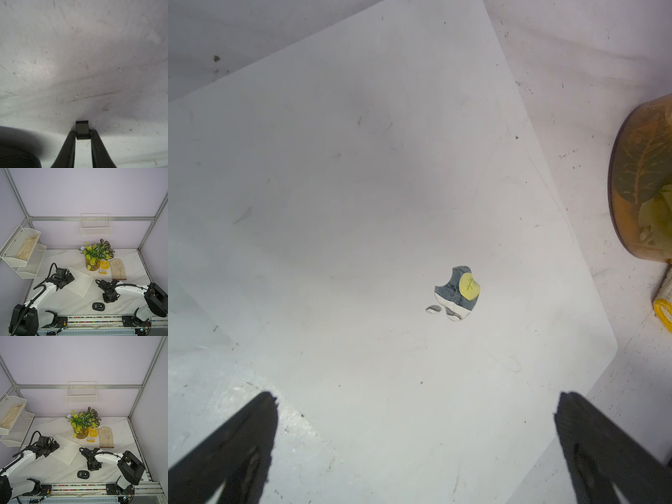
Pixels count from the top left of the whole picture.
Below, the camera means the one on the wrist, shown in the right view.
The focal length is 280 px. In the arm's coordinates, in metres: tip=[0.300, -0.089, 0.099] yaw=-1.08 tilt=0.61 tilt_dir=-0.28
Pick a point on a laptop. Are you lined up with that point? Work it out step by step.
Laptop: at (352, 196)
Going straight down, the gripper lands at: (366, 338)
Error right in the picture ≈ -0.008 m
Error up in the picture ≈ 0.074 m
Picture right, in the arm's axes = (cos(yaw), sin(yaw)) = (cos(-1.08), sin(-1.08)) = (0.471, -0.882)
Picture up, in the arm's axes = (-sin(yaw), cos(yaw)) = (0.882, 0.471)
Move = error right × picture right + error up × picture up = -0.008 × (0.471, -0.882) + 0.074 × (0.882, 0.471) = (0.061, 0.042) m
New position = tip + move = (0.300, -0.089) + (0.061, 0.042) = (0.361, -0.047) m
Distance to move = √(0.061² + 0.042²) = 0.074 m
Lined up (within 0.02 m)? 0.074 ≥ 0.02, so no
